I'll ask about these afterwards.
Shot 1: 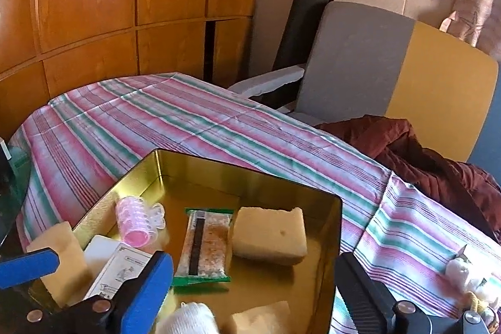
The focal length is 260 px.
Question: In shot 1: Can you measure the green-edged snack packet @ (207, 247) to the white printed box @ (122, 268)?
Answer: 9.8 cm.

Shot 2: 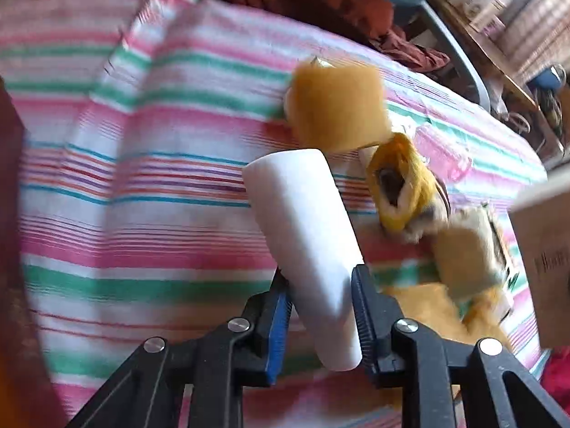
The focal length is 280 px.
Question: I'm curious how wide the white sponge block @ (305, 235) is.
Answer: 3.5 cm.

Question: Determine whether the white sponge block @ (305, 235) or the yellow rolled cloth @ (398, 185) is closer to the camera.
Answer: The white sponge block.

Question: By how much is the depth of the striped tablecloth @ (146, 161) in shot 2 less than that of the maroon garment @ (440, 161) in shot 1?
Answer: 33.9 cm.

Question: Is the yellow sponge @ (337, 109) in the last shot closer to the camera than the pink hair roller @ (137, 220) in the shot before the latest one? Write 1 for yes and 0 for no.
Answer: 1

